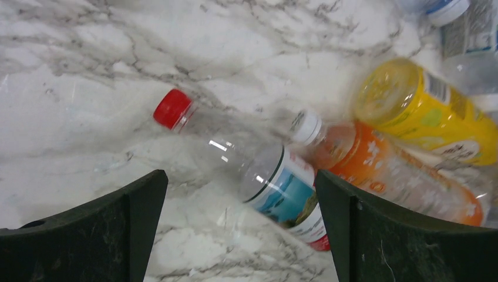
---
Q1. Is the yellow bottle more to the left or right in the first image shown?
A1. right

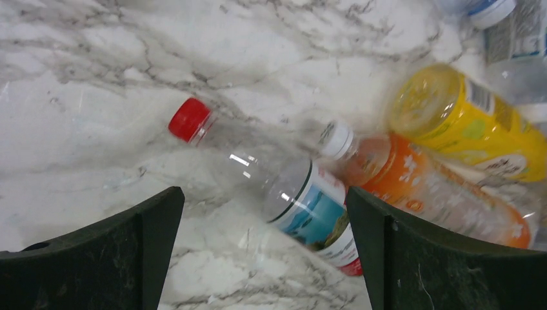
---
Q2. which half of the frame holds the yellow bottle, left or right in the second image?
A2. right

